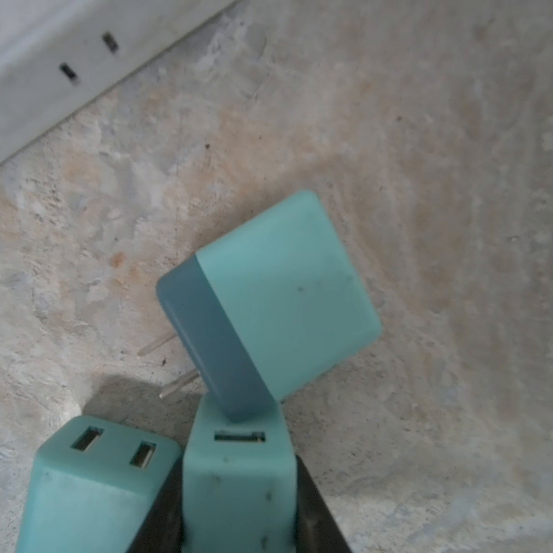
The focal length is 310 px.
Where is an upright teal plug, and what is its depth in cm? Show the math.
Position in the image: (238, 479)
Edges: (183, 474), (297, 474)
Apparent span = 297 − 183 = 114 px
Real span ≈ 2.5 cm
Distance = focal length × real span ÷ apparent span = 310 × 2.5 ÷ 114 = 6.8 cm
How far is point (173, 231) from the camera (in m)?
0.105
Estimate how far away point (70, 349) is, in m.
0.112
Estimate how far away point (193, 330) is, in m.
0.080
